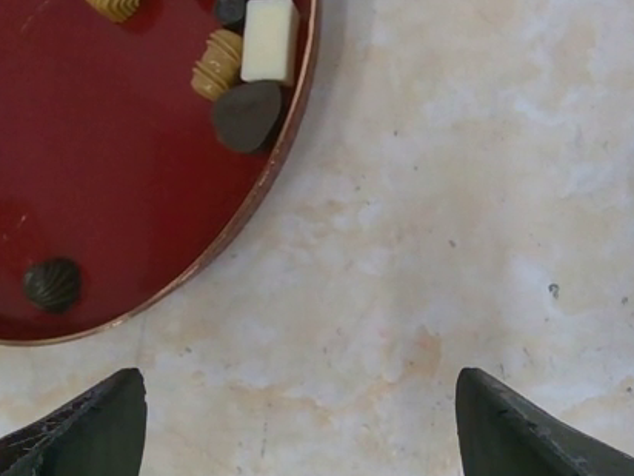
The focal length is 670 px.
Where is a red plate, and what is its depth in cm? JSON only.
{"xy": [85, 171], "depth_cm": 34.0}
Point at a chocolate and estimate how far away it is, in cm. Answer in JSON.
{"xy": [248, 108], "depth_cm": 28.8}
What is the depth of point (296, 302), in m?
0.298
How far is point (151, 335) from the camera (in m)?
0.324
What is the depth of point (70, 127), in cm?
34.6
